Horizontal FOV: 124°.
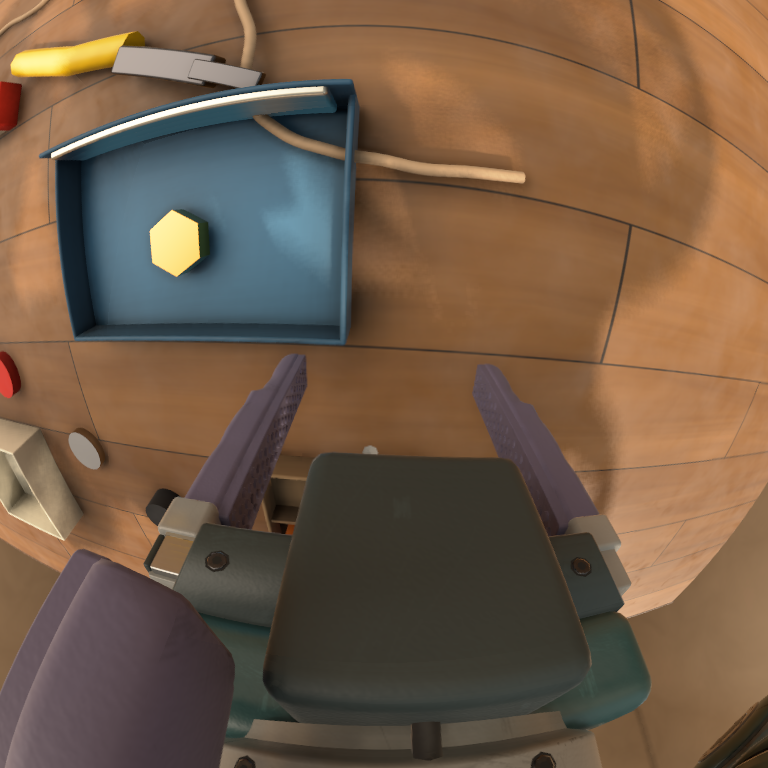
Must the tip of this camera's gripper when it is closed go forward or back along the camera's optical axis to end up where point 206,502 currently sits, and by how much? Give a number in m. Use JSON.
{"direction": "back", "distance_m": 0.094}

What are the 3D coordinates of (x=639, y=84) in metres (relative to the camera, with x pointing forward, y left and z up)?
(0.115, -0.150, 0.176)

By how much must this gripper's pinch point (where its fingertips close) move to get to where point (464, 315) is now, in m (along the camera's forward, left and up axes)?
(0.019, -0.040, 0.033)

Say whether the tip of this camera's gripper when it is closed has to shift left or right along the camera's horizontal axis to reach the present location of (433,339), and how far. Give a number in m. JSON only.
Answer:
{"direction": "right", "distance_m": 0.024}

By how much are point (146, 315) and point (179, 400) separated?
62 millimetres

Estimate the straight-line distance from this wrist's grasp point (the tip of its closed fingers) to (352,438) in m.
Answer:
0.072

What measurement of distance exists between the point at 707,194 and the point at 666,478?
0.245 m

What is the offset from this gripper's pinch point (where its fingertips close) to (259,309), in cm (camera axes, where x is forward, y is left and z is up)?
(1.3, 7.1, 3.6)

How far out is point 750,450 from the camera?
0.242m

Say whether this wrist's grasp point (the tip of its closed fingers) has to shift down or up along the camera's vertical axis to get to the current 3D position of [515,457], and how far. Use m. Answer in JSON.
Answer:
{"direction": "down", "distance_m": 0.029}

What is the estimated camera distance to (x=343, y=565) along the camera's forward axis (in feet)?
0.109

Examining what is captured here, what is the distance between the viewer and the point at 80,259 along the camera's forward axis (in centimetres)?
15.7

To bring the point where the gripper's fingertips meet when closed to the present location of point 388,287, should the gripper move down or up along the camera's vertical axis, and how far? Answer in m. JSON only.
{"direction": "up", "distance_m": 0.046}

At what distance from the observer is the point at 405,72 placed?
12.7 cm

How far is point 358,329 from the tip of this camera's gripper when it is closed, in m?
0.038

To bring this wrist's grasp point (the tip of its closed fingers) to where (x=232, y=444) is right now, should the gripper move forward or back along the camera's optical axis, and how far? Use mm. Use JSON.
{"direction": "back", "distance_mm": 69}

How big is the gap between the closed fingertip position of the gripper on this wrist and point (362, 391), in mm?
44

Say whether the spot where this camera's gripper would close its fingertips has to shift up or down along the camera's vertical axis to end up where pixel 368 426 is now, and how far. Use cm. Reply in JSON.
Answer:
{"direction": "down", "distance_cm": 3.1}

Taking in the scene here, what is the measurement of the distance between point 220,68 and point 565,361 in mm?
247

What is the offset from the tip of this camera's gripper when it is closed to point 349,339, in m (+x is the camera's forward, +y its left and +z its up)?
(0.025, 0.023, 0.020)
